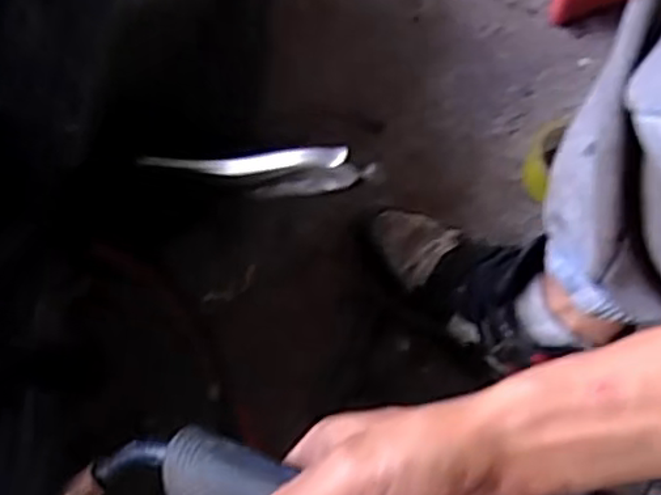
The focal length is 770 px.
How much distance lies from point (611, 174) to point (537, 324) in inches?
7.07

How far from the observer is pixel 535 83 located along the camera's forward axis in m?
0.889

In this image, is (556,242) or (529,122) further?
(529,122)

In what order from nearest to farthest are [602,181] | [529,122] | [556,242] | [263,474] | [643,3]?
[263,474] → [643,3] → [602,181] → [556,242] → [529,122]

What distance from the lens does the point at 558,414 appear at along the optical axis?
0.980ft

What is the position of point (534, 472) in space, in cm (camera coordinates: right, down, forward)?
(8.2, 9.0, 30.2)

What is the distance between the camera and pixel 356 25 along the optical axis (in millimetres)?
893

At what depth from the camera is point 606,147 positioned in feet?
1.496

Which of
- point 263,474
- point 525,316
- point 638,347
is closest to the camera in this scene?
point 638,347

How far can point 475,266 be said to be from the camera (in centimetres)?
65.5

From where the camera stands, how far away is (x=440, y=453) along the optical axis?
29.6 centimetres

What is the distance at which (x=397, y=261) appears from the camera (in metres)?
0.674

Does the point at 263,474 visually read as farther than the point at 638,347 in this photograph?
Yes

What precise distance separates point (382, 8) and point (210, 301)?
0.415 meters

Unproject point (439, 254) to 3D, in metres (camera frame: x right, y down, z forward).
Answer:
(0.096, 0.007, 0.685)

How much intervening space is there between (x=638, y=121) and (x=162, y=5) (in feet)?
1.363

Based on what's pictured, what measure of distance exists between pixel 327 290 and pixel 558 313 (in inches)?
9.69

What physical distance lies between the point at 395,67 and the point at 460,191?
0.554ft

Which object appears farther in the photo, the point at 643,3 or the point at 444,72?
the point at 444,72

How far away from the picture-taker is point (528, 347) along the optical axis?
572mm

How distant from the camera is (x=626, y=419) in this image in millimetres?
294

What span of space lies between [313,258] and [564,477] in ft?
1.622

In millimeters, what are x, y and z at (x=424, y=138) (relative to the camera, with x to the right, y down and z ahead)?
(103, -117, 853)
